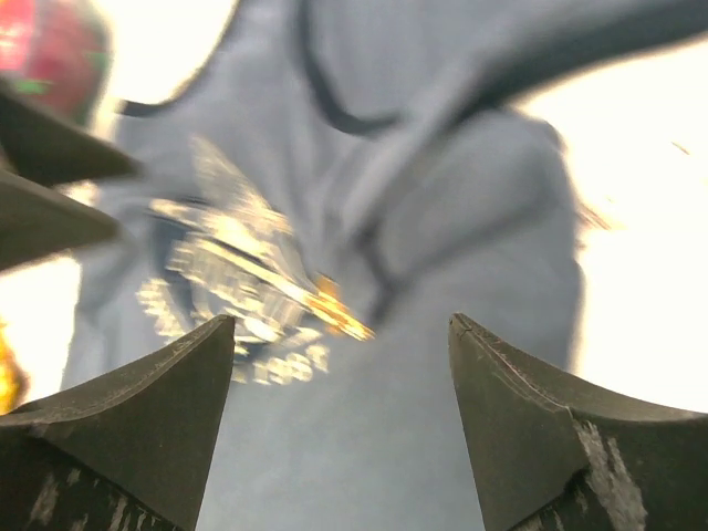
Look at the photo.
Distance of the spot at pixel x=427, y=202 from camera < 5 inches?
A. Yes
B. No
B. No
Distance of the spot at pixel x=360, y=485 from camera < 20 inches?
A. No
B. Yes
B. Yes
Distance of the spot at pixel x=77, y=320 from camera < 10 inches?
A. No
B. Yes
A. No
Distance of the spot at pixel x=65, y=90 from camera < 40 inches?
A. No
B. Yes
B. Yes
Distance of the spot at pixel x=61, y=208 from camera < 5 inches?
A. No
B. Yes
A. No
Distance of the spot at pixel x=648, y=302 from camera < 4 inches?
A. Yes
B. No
B. No
